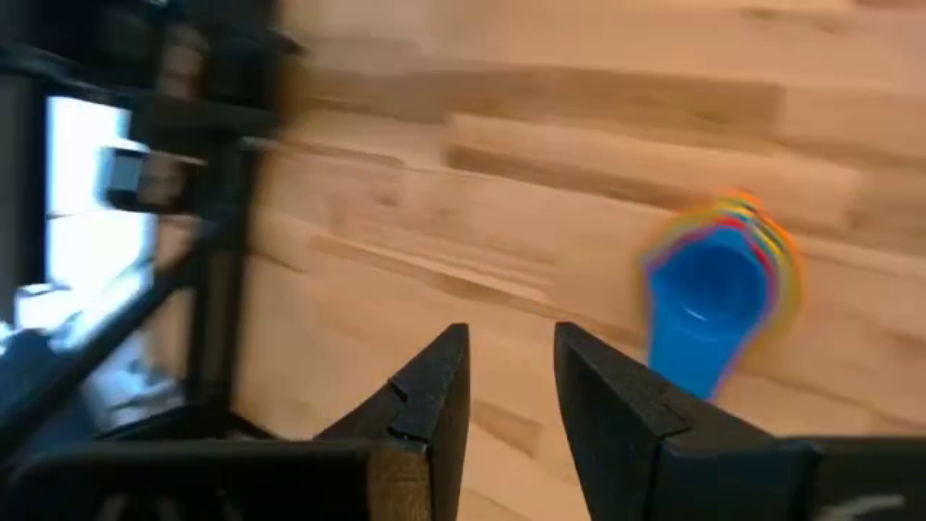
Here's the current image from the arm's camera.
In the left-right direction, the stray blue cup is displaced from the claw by 11.8cm right.
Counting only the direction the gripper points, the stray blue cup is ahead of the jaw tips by 13.8cm.
